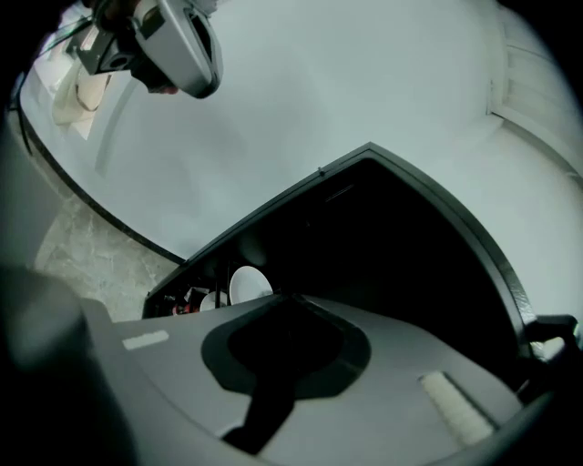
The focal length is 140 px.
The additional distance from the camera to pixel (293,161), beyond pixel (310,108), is 12 cm.
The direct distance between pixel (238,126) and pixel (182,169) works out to 24 cm.
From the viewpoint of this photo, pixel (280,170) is 47 cm away.
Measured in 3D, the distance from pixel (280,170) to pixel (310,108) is 23 cm.
